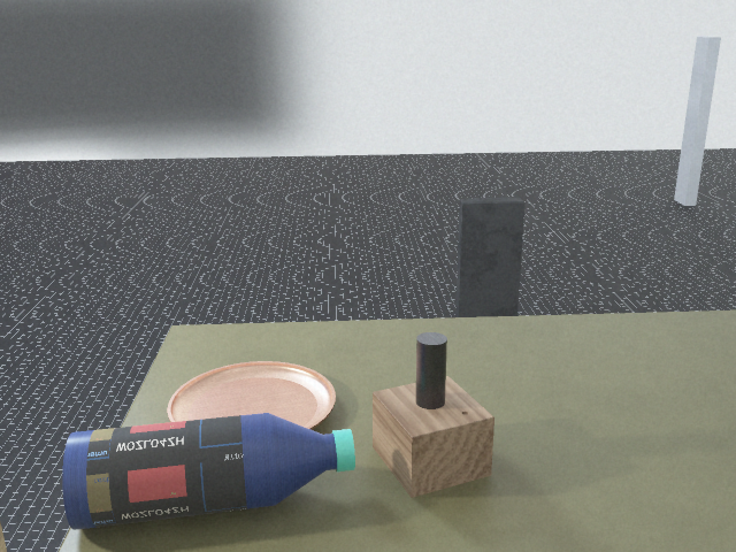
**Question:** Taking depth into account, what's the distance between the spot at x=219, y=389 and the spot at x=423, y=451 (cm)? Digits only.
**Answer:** 24.3

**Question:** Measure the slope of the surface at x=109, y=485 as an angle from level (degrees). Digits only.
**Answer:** 67

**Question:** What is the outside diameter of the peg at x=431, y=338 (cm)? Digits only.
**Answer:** 2.3

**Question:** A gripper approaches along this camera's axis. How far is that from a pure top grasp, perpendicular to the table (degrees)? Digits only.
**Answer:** 70

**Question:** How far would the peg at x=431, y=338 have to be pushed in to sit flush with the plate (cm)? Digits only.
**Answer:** 5.4

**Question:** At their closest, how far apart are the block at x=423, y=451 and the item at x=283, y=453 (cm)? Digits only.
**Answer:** 3.1

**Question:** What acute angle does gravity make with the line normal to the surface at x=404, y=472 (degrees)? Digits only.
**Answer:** 90

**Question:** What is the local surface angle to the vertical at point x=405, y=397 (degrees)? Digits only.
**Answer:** 90

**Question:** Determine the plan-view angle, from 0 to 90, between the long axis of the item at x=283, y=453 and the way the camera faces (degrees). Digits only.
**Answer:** 80

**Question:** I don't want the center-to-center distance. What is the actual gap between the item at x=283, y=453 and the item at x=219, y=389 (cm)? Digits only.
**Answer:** 2.4

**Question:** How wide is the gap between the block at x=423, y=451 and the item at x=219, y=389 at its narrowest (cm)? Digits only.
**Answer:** 4.9

